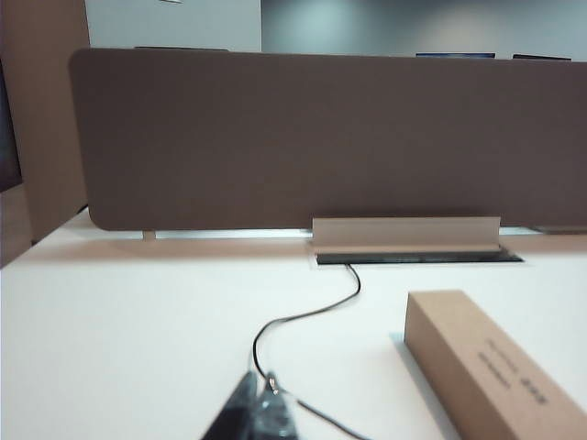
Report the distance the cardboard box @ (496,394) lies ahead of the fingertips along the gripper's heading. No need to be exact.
0.16 metres
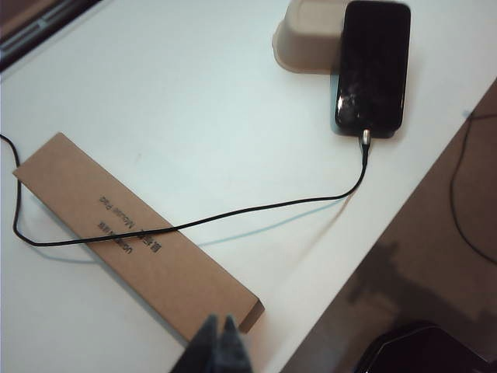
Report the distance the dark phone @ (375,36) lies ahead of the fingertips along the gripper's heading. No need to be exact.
0.42 metres
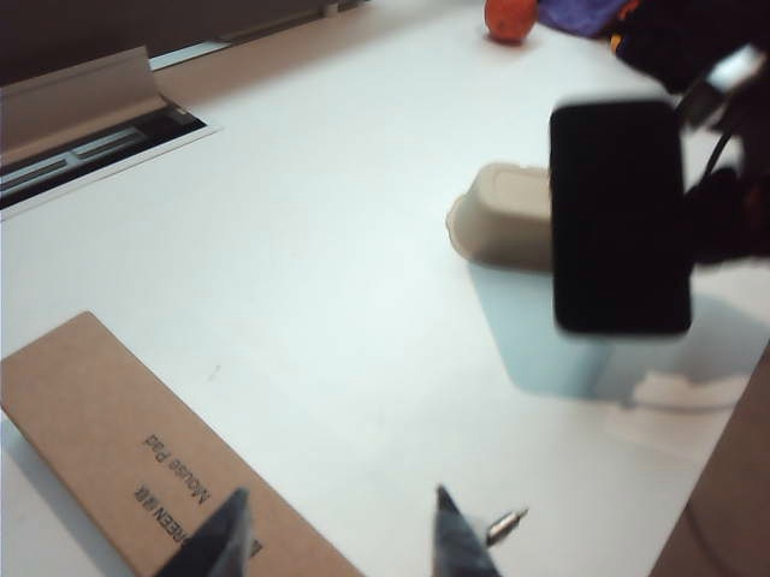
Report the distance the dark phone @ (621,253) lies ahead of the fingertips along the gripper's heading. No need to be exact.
0.25 metres
